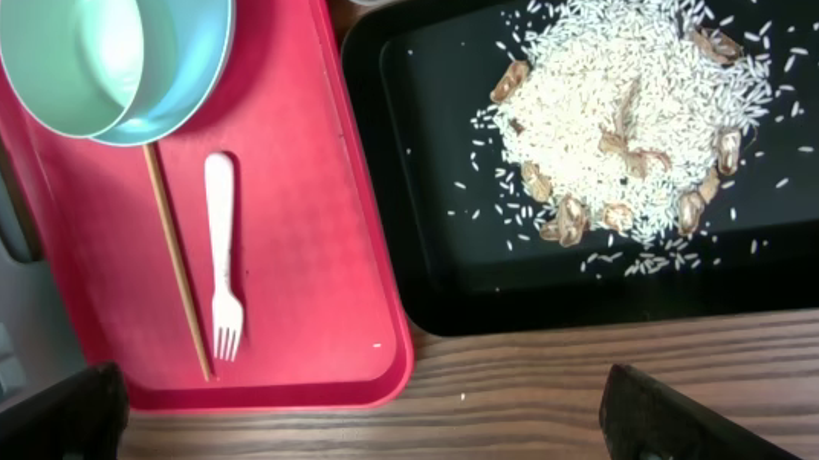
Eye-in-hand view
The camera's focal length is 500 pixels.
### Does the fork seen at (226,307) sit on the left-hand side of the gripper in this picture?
Yes.

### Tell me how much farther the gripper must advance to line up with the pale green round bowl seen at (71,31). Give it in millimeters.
294 mm.

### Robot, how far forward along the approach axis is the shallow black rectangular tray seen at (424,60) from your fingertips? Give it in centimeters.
22.7 cm.

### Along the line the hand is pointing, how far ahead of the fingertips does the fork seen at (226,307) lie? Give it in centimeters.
23.8 cm.

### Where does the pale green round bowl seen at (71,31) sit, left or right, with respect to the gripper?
Left.

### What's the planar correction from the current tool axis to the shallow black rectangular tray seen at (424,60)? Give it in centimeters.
3.4 cm right and 2.8 cm up.

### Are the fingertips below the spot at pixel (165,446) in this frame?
No.

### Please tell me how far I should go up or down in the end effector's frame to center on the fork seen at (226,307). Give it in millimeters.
156 mm down.

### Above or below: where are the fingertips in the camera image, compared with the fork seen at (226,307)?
Below.

